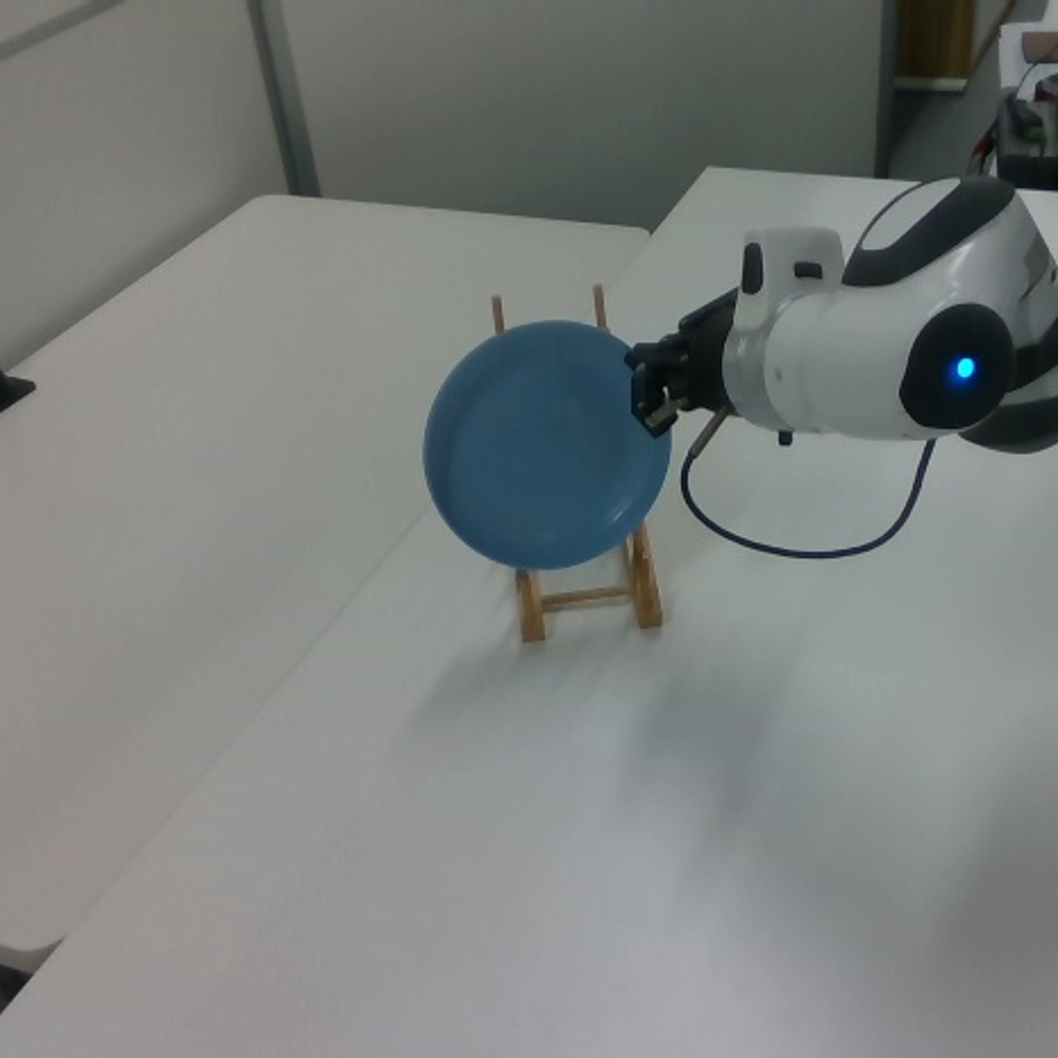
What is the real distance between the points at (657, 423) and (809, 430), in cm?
14.7
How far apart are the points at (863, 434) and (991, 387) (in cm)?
8.0
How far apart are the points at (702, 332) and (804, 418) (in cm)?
11.7
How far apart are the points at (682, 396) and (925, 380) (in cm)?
24.4
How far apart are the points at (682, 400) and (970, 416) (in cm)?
25.0
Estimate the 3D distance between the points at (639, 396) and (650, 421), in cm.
2.3
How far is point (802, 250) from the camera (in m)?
0.868
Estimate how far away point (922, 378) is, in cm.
74.3
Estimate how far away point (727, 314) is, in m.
0.916
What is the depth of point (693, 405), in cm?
95.1
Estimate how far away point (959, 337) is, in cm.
74.3
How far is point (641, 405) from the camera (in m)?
0.965
